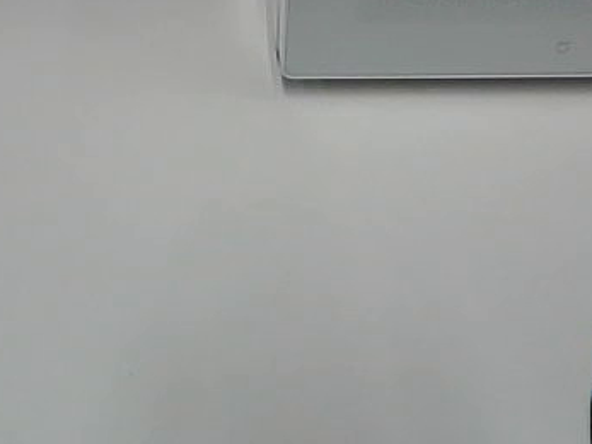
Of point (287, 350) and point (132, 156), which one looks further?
point (132, 156)

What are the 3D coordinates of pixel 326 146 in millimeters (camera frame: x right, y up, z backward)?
(19, 46, -513)

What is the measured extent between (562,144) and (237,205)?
0.667 ft

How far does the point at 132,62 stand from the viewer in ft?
1.832

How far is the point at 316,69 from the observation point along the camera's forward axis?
1.721 ft

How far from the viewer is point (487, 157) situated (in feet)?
1.675

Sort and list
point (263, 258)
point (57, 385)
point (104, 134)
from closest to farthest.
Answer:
point (57, 385)
point (263, 258)
point (104, 134)

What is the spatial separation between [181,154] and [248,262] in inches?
3.57

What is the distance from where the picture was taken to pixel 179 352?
16.60 inches

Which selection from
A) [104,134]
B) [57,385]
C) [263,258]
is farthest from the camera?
[104,134]

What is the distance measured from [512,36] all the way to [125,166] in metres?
0.249

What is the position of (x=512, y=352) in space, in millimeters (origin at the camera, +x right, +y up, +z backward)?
(107, -64, -426)

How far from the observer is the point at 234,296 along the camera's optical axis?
0.444 m

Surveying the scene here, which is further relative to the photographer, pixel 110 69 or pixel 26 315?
pixel 110 69

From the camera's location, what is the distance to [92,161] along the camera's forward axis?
19.71 inches

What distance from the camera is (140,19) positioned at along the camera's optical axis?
0.588 metres

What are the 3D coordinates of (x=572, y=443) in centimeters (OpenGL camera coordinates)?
(12.5, -10.0, -39.8)

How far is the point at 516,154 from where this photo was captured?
513 mm

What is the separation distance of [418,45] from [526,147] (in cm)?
9.1

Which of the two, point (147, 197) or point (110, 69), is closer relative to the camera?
point (147, 197)

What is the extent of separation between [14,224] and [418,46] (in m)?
0.263

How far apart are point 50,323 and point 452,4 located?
0.950 feet

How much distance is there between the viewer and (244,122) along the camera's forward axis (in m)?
0.526
